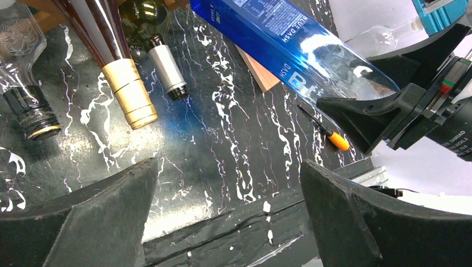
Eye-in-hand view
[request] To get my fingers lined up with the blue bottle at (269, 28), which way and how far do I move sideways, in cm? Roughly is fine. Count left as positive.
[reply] -4
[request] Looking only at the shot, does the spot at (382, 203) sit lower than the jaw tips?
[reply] yes
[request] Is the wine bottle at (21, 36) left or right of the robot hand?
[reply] left
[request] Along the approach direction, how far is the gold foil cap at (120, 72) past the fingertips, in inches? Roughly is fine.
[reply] 4
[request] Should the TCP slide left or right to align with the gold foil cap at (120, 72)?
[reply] left
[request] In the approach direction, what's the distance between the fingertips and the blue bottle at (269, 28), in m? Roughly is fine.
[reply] 0.18
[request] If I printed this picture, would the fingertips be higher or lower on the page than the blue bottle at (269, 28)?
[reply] lower
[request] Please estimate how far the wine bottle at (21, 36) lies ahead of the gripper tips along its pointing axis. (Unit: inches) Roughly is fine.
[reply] 5
